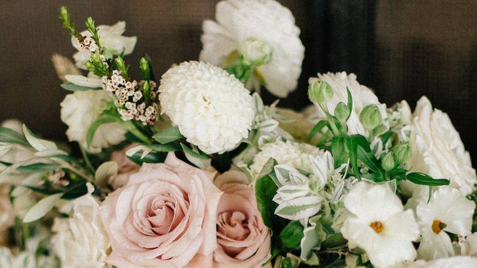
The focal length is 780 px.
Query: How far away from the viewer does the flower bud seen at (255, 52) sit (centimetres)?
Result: 52.9 cm, roughly.
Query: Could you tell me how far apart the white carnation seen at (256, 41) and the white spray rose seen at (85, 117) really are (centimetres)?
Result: Best guess: 12.8 cm.
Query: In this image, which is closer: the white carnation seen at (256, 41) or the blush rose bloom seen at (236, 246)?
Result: Going with the blush rose bloom.
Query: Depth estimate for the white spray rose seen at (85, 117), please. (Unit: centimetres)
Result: Somewhere near 51.9 cm.
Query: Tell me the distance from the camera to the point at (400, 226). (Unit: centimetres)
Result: Somewhere near 41.9 cm.
